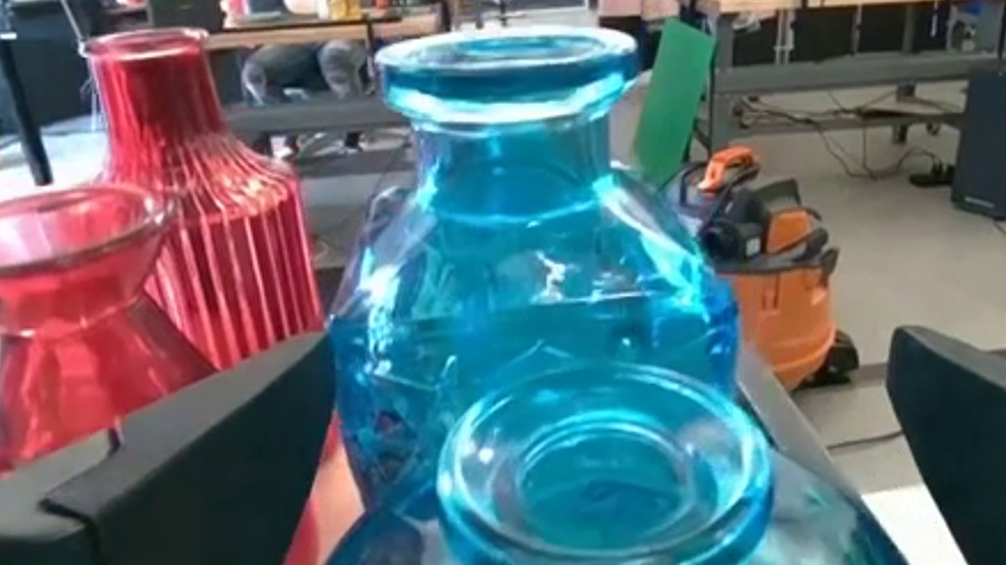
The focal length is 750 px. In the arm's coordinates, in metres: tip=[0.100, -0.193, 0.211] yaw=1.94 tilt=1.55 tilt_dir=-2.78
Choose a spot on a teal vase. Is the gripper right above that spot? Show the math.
Teal vase: pixel (543, 279)
Where the gripper would land: (618, 359)
Error right in the picture ≈ -0.010 m
Error up in the picture ≈ 0.008 m
Picture right, in the arm's axes = (cos(yaw), sin(yaw)) = (cos(1.94), sin(1.94)) = (-0.361, 0.933)
Picture up, in the arm's axes = (-sin(yaw), cos(yaw)) = (-0.933, -0.361)
Move = error right * picture right + error up * picture up = -0.010 * (-0.361, 0.933) + 0.008 * (-0.933, -0.361) = (-0.004, -0.012) m
Goal = tip + move = (0.100, -0.193) + (-0.004, -0.012) = (0.096, -0.205) m
Distance to move = sqrt((-0.004)^2 + (-0.012)^2) = 0.013 m
Lined up (within 0.02 m)? 0.013 < 0.02, so yes
